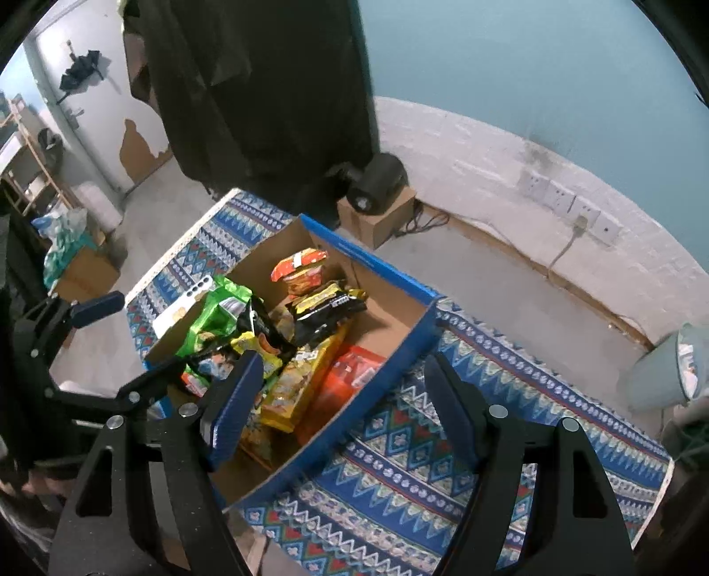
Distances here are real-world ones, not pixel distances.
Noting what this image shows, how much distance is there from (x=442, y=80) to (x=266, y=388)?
2.611ft

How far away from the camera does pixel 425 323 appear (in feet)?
0.856

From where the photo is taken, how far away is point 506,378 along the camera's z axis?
0.297 m

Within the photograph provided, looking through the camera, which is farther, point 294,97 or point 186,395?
point 294,97

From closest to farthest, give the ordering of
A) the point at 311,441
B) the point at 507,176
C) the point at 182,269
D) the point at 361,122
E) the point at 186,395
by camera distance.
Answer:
1. the point at 311,441
2. the point at 186,395
3. the point at 182,269
4. the point at 507,176
5. the point at 361,122

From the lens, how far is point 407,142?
79.8 centimetres

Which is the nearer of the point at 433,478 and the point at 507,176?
the point at 433,478

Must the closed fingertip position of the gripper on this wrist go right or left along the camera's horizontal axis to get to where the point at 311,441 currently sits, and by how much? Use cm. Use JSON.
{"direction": "left", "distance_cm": 2.8}

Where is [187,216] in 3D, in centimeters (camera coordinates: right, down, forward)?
(-87.0, -39.2, 131.6)

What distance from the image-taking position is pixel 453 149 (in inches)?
27.57

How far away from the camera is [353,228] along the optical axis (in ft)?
3.079

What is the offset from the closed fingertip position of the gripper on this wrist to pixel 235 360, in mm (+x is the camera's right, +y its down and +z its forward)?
(-114, 40, 133)

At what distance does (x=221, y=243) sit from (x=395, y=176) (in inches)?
24.10

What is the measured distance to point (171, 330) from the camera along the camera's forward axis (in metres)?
0.302

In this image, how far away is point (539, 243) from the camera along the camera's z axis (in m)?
0.703

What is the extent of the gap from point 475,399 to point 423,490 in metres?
0.279

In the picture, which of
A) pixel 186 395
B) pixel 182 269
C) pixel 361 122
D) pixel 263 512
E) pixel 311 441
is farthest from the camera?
pixel 361 122

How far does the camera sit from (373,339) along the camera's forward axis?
0.363 metres

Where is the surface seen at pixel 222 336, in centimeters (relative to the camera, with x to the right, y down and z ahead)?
(-13.4, 5.5, 27.9)

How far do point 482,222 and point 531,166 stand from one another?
0.299 meters

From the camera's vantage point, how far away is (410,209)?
3.085 feet

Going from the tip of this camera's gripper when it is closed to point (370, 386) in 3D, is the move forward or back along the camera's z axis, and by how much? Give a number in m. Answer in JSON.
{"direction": "forward", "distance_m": 0.105}

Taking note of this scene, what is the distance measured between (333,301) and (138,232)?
171.8cm

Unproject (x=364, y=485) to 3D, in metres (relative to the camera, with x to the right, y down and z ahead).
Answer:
(0.026, 0.237, 0.262)

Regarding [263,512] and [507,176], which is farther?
[507,176]

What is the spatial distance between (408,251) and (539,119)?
60.2 cm

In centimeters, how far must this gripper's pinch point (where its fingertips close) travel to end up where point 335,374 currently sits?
18.0
